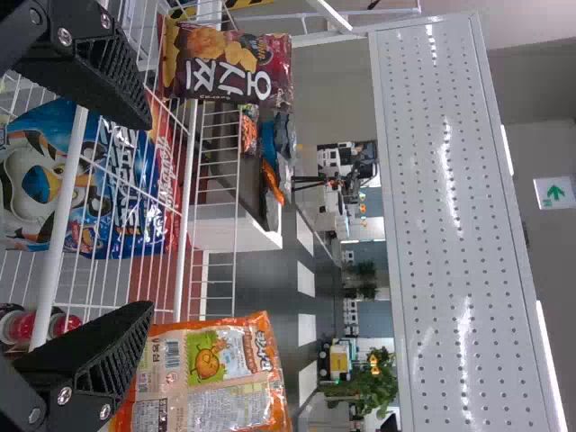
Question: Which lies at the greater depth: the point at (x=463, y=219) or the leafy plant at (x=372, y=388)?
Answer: the leafy plant at (x=372, y=388)

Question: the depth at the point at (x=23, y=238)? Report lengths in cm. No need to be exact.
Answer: 52 cm

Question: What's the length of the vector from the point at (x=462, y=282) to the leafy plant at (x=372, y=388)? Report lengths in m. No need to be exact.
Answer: 7.81 m

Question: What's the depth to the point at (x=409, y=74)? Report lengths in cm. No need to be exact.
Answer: 61 cm

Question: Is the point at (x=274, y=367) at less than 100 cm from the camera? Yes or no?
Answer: yes

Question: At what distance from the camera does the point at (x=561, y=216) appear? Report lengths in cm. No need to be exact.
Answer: 226 cm

